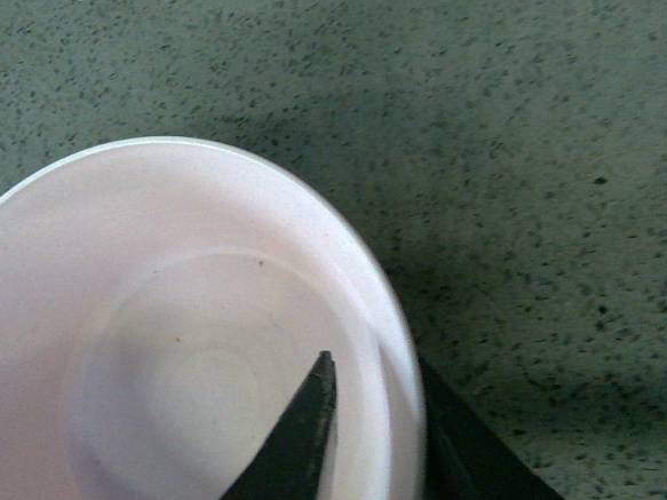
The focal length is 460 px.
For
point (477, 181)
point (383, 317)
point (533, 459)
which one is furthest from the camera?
point (477, 181)

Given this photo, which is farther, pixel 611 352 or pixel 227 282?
pixel 227 282

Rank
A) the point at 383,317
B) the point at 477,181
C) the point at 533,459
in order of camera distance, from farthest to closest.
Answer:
1. the point at 477,181
2. the point at 533,459
3. the point at 383,317

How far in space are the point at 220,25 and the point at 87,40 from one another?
54mm

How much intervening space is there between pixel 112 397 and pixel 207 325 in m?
0.036

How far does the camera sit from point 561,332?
4.65 inches

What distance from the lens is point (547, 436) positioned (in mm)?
112

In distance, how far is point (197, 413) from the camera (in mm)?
128

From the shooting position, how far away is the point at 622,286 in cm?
11.9

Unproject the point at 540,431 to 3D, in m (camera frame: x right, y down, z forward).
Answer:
(0.052, 0.046, 0.112)

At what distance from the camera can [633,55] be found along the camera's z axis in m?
0.134

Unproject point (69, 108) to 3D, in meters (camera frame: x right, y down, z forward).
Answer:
(-0.097, -0.052, 0.166)

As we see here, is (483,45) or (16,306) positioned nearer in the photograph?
(16,306)

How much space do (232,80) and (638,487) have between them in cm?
16.4

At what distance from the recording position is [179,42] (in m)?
0.166

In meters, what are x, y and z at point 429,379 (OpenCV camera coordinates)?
(0.018, 0.024, 0.085)

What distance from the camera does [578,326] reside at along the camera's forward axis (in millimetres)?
118

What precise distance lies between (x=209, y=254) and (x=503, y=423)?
3.68 inches

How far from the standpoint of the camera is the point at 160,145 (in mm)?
92

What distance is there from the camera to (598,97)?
5.21 inches

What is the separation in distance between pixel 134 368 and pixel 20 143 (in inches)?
3.83

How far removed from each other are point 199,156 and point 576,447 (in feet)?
0.364

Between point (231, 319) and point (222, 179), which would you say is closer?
point (222, 179)
